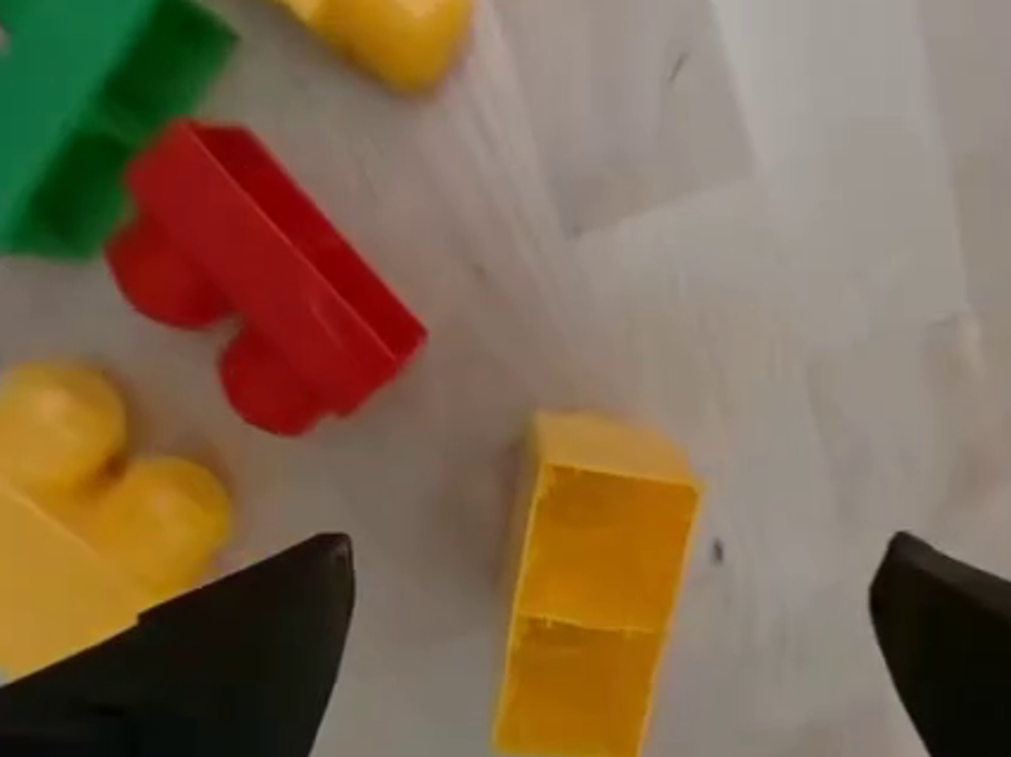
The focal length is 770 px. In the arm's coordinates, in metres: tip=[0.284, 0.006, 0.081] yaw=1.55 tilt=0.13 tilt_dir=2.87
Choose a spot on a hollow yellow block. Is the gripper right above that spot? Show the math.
Hollow yellow block: pixel (592, 584)
Spot straight below the gripper: (591, 466)
Gap right in the image: about 0.000 m
Gap up in the image: about -0.024 m
Image right, in the arm's axes = (cos(yaw), sin(yaw)) = (cos(1.55), sin(1.55)) = (0.021, 1.000)
Image up, in the arm's axes = (-sin(yaw), cos(yaw)) = (-1.000, 0.021)
Move = gap right * image right + gap up * image up = 0.000 * (0.021, 1.000) + (-0.024) * (-1.000, 0.021) = (0.024, -0.001) m
Target = tip + move = (0.284, 0.006) + (0.024, -0.001) = (0.308, 0.005) m
Length of the move = sqrt(0.024^2 + (-0.001)^2) = 0.024 m
Lined up (within 0.02 m)? 0.024 >= 0.02, so no
